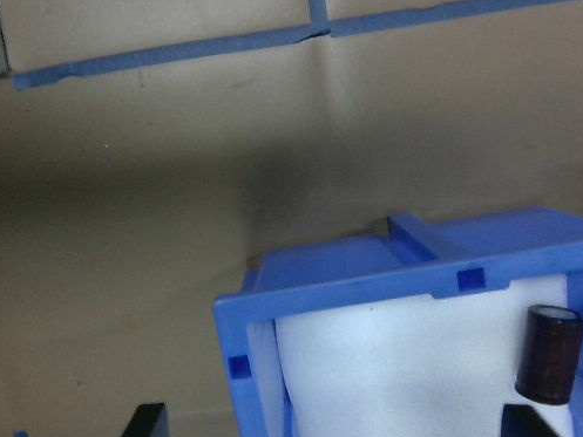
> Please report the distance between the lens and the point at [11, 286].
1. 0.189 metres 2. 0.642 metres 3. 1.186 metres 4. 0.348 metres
4
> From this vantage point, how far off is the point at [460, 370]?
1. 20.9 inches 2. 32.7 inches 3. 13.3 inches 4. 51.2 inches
3
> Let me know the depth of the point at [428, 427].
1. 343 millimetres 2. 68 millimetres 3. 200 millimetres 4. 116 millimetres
1
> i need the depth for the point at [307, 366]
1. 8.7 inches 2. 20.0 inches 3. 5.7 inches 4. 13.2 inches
4
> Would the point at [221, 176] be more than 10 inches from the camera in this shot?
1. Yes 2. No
1
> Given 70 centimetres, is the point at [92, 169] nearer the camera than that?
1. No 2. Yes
2
